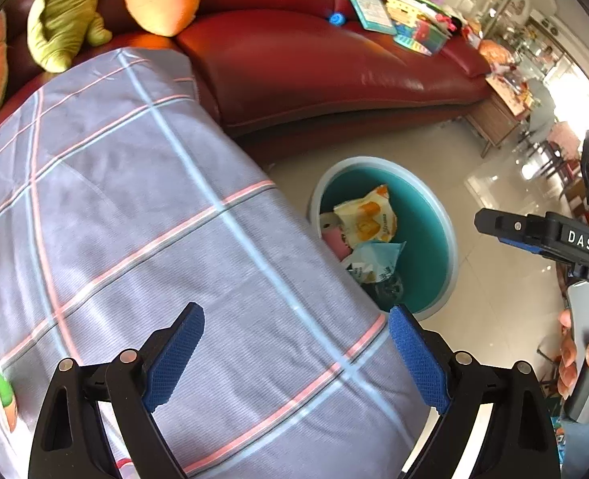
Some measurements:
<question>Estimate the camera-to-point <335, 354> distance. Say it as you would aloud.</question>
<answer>sixteen centimetres</answer>
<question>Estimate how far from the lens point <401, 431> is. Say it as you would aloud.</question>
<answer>fourteen centimetres</answer>
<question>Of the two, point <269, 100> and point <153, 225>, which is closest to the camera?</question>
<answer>point <153, 225></answer>
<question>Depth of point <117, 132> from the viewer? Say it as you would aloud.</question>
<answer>nineteen centimetres</answer>
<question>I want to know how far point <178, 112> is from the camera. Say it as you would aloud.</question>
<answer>twenty-two centimetres</answer>
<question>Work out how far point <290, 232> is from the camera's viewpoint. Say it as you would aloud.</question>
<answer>nineteen centimetres</answer>
